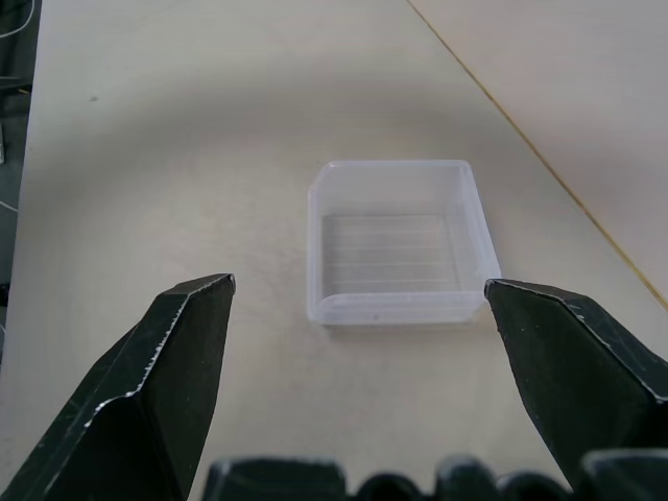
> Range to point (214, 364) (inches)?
That's 3.3 in.
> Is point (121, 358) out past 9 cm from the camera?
no
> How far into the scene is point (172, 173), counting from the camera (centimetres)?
Roughly 30.3 cm.
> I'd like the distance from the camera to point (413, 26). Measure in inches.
Roughly 16.2 in.
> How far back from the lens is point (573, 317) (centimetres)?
It's about 7.1 cm away.
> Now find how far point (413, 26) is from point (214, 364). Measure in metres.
Close to 0.425 m.
